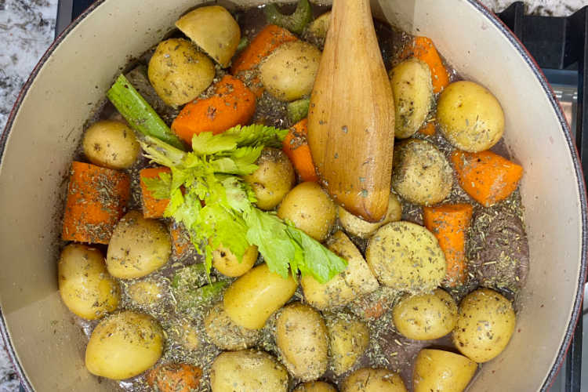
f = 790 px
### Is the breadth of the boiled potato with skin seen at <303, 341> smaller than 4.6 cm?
yep

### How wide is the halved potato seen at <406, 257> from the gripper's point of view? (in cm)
4.1 cm

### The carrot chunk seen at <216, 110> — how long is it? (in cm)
4.5 cm

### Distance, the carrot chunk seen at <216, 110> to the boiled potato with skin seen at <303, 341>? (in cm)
12.3 cm

